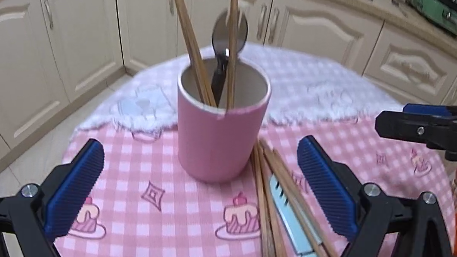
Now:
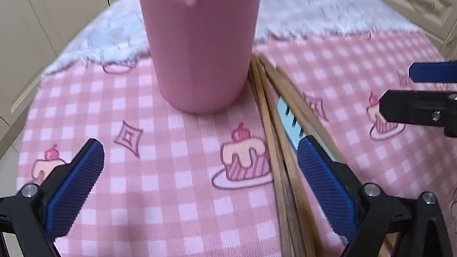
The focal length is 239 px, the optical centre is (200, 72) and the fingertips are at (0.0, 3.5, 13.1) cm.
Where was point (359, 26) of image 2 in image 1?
[348, 112]
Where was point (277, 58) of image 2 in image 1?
[274, 141]
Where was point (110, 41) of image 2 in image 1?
[138, 111]
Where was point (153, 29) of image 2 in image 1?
[187, 125]
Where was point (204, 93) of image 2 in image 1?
[216, 170]
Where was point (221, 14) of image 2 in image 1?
[238, 125]
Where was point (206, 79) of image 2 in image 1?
[220, 161]
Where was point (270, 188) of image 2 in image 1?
[258, 241]
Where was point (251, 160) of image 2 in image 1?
[246, 220]
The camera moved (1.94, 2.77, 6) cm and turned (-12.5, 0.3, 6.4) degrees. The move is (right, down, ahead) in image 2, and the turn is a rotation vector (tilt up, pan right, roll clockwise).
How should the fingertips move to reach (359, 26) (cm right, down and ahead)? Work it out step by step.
Match in image 1: (348, 112)
Lens distortion: too large to triangulate
Depth ≈ 26.3 cm
Right of the camera ≈ 21.3 cm
Down from the camera ≈ -6.3 cm
Offset = (right, down, depth) − fingertips = (21.3, -6.3, 26.3) − (0.0, 3.5, 13.1) = (21.3, -9.8, 13.2) cm
Between the fingers? no
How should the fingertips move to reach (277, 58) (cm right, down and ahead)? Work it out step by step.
Match in image 1: (274, 141)
Lens distortion: too large to triangulate
Depth ≈ 23.5 cm
Right of the camera ≈ 7.9 cm
Down from the camera ≈ -1.5 cm
Offset = (right, down, depth) − fingertips = (7.9, -1.5, 23.5) − (0.0, 3.5, 13.1) = (7.9, -5.0, 10.4) cm
Between the fingers? no
